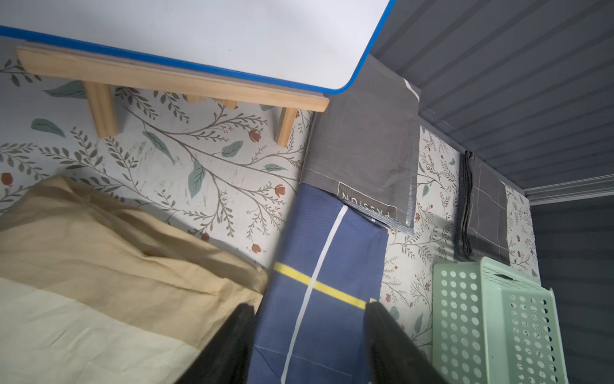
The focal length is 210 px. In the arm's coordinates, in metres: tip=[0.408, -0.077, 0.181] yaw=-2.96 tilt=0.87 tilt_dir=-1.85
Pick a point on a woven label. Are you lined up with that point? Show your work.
Woven label: at (348, 194)
Going straight down, the gripper lands at: (243, 284)
Offset right in the picture ≈ 0.142 m
Offset up in the picture ≈ 0.105 m
Picture right, in the arm's axes = (cos(yaw), sin(yaw)) = (cos(-2.96), sin(-2.96)) = (-0.984, -0.181)
Picture up, in the arm's axes = (-sin(yaw), cos(yaw)) = (0.181, -0.984)
Move = offset right × picture right + offset up × picture up = 0.142 × (-0.984, -0.181) + 0.105 × (0.181, -0.984) = (-0.121, -0.129) m
New position = tip + move = (0.408, -0.077) + (-0.121, -0.129) = (0.287, -0.206) m
Length of the move = √((-0.121)² + (-0.129)²) = 0.177 m
Lined up (within 0.02 m)? 0.177 ≥ 0.02, so no
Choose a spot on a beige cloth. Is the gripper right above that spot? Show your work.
Beige cloth: at (84, 247)
Going straight down, the gripper lands at: (243, 284)
Offset right in the picture ≈ -0.122 m
Offset up in the picture ≈ 0.031 m
Picture right, in the arm's axes = (cos(yaw), sin(yaw)) = (cos(-2.96), sin(-2.96)) = (-0.984, -0.181)
Picture up, in the arm's axes = (-sin(yaw), cos(yaw)) = (0.181, -0.984)
Move = offset right × picture right + offset up × picture up = -0.122 × (-0.984, -0.181) + 0.031 × (0.181, -0.984) = (0.126, -0.008) m
New position = tip + move = (0.408, -0.077) + (0.126, -0.008) = (0.534, -0.085) m
Length of the move = √(0.126² + (-0.008)²) = 0.126 m
Lined up (within 0.02 m)? 0.126 ≥ 0.02, so no
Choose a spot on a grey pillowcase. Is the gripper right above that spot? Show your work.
Grey pillowcase: at (361, 159)
Going straight down, the gripper lands at: (243, 284)
Offset right in the picture ≈ 0.167 m
Offset up in the picture ≈ 0.160 m
Picture right, in the arm's axes = (cos(yaw), sin(yaw)) = (cos(-2.96), sin(-2.96)) = (-0.984, -0.181)
Picture up, in the arm's axes = (-sin(yaw), cos(yaw)) = (0.181, -0.984)
Move = offset right × picture right + offset up × picture up = 0.167 × (-0.984, -0.181) + 0.160 × (0.181, -0.984) = (-0.135, -0.188) m
New position = tip + move = (0.408, -0.077) + (-0.135, -0.188) = (0.273, -0.265) m
Length of the move = √((-0.135)² + (-0.188)²) = 0.231 m
Lined up (within 0.02 m)? 0.231 ≥ 0.02, so no
